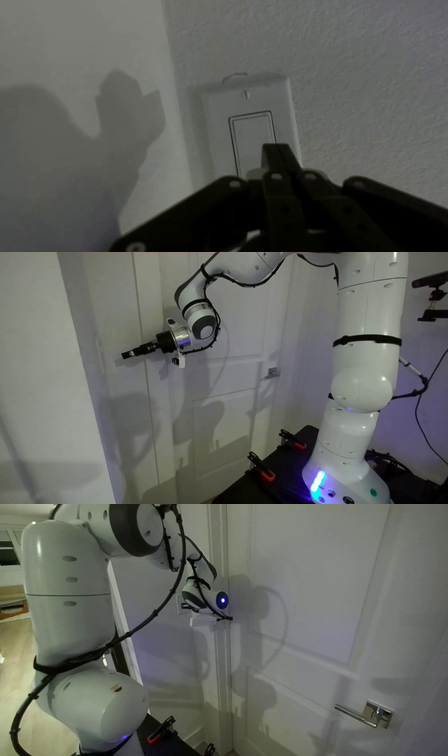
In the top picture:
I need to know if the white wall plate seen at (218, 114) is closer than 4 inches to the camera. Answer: Nope.
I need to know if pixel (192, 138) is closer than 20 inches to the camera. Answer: Yep.
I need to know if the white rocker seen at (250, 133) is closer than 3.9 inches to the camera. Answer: Nope.
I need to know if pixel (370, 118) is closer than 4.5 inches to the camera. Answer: Nope.
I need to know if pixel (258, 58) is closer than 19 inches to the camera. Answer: Yep.
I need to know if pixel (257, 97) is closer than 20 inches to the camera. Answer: Yep.
